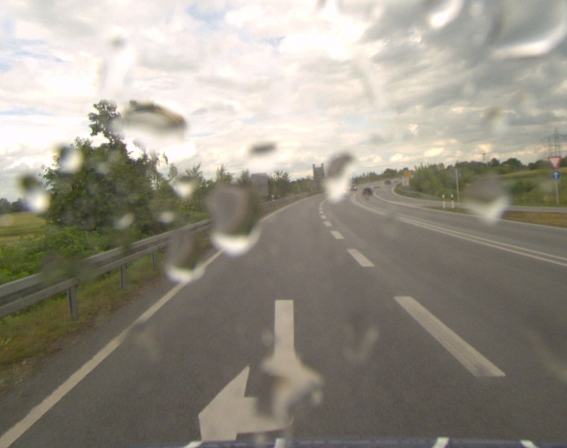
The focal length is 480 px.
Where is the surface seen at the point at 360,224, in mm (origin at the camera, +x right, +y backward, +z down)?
(3644, -23220, -29)

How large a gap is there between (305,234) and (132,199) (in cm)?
749

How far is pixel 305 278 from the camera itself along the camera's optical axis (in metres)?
9.43

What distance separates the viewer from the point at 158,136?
215 feet

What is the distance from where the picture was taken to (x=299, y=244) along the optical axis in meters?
15.4

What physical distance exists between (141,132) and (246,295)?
63774 mm

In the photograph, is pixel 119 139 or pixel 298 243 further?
pixel 119 139

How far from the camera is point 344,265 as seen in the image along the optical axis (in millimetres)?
10895

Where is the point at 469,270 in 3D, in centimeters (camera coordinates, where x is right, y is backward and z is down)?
(377, -989, 94)

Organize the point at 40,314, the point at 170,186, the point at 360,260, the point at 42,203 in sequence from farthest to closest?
the point at 170,186
the point at 42,203
the point at 360,260
the point at 40,314

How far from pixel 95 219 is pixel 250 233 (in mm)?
6304

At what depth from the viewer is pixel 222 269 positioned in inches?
426

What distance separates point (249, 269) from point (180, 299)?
2931 mm

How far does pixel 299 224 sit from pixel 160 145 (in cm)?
4754

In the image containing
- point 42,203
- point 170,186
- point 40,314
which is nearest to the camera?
point 40,314

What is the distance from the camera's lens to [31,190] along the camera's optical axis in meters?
19.8

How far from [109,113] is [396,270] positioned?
66636mm

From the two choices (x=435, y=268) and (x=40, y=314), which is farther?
(x=435, y=268)

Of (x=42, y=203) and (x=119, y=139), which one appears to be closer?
(x=42, y=203)

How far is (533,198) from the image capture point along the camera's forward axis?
139ft

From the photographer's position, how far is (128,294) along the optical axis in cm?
853

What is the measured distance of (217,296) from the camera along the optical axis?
7937mm

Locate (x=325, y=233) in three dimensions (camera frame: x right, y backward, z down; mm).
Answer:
(1553, -18793, 346)
